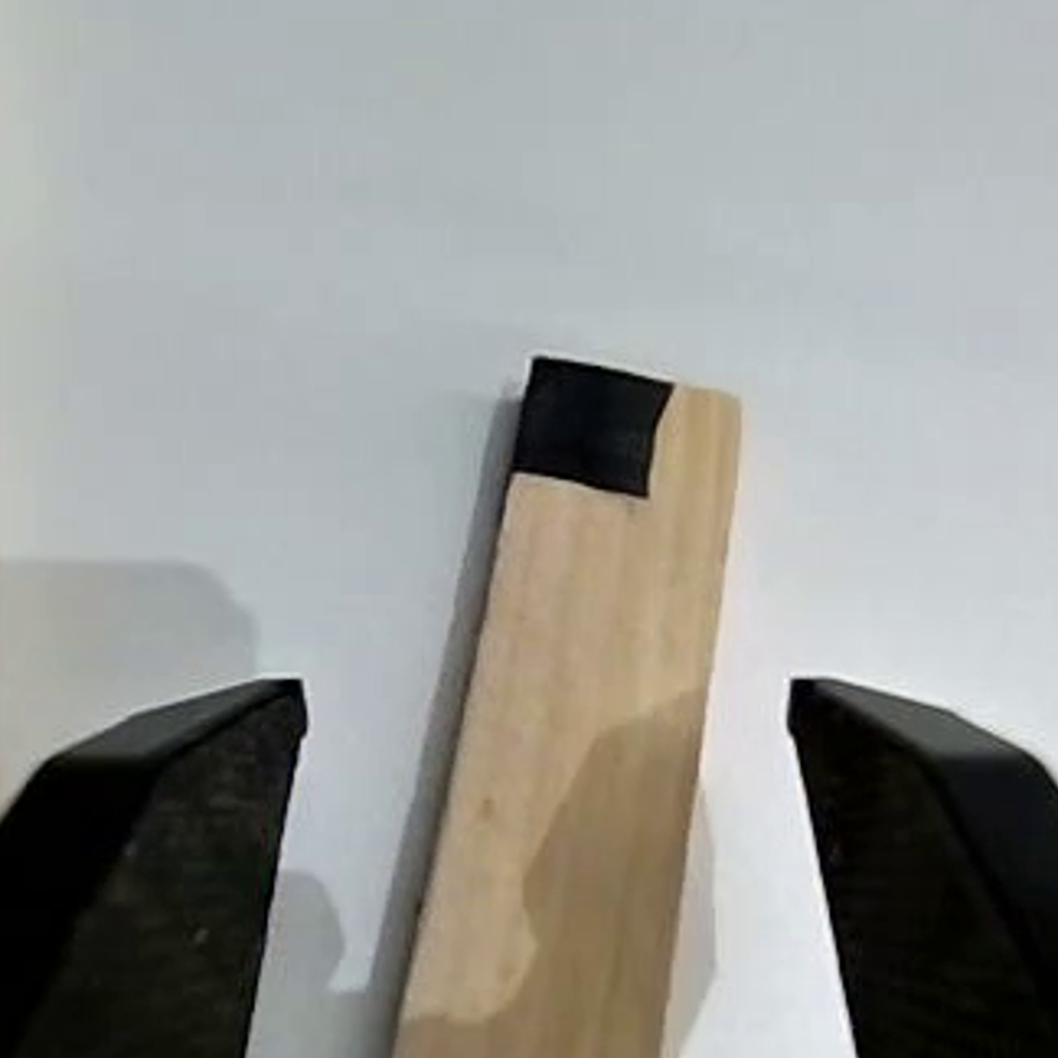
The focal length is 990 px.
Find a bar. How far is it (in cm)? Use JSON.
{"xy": [553, 857], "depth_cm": 10.5}
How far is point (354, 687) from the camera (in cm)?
11.9
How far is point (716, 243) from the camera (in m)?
0.13
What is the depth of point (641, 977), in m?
0.10
